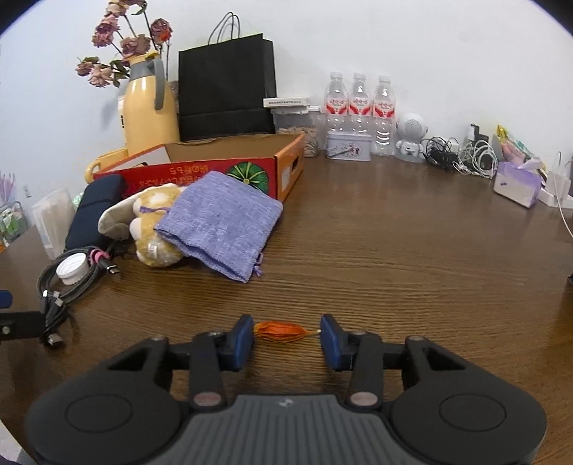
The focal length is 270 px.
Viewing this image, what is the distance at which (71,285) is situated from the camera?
0.697 feet

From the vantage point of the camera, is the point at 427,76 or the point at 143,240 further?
the point at 427,76

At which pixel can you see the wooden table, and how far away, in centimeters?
[394, 250], 25.2 centimeters

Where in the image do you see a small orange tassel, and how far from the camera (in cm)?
(281, 332), 15.9 cm

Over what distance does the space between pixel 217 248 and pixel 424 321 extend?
0.171 m

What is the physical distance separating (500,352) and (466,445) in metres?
0.159

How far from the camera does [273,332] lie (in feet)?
0.523

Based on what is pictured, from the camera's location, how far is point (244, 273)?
0.213 meters

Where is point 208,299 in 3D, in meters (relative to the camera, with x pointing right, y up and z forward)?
(-0.062, -0.032, 0.201)

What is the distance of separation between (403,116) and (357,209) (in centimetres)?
44.0

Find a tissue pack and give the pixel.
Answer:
(518,182)

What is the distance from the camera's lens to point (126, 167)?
1.399 ft

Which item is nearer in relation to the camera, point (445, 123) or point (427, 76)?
point (427, 76)

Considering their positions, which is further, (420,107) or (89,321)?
(420,107)

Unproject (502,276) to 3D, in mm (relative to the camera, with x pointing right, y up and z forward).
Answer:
(220, -19, 206)

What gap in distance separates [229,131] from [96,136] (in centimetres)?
66.8

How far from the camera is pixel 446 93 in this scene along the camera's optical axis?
0.544 meters

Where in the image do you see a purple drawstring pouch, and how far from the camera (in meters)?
(222, 218), 0.237 meters

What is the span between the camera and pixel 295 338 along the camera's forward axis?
0.533ft

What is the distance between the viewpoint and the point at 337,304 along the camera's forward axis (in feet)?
0.632

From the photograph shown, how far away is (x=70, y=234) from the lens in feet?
0.843
